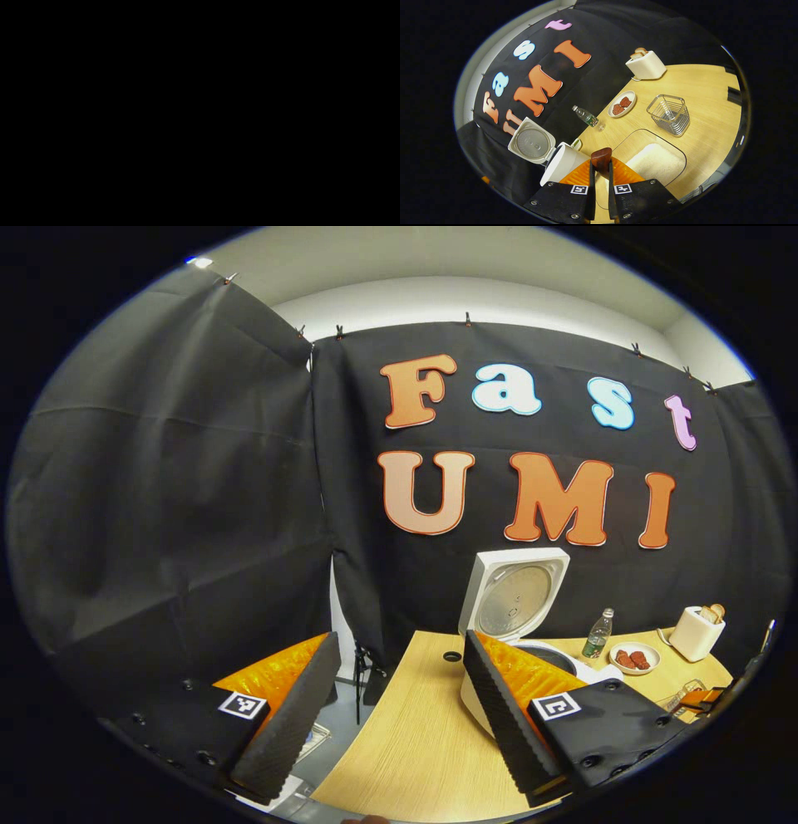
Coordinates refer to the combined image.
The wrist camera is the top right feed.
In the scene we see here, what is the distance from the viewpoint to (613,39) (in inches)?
24.04

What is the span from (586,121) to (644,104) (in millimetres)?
329

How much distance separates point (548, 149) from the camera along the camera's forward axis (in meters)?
0.485

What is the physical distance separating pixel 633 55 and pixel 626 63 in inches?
3.93

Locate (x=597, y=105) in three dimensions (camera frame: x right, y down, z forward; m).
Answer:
(-0.025, -0.079, 0.802)

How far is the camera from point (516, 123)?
0.670m

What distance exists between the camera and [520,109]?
645mm

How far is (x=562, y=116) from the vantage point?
0.770m

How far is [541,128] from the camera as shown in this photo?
1.523ft

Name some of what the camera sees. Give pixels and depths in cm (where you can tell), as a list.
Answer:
- wire chopstick holder (670,114)
- wooden table (704,90)
- small water bottle (588,118)
- dark wooden spoon (601,158): 11.2 cm
- open rice cooker (562,163)

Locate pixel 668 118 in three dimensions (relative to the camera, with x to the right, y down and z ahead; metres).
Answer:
(0.204, 0.016, 0.247)

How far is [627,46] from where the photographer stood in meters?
0.651

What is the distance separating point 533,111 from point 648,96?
0.818 metres

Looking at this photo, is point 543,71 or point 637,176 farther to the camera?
point 543,71

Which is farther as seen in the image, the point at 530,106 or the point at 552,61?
the point at 530,106

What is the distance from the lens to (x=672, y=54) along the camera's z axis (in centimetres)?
50.5

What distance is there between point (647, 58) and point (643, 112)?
29.7 centimetres

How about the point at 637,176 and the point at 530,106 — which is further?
the point at 530,106
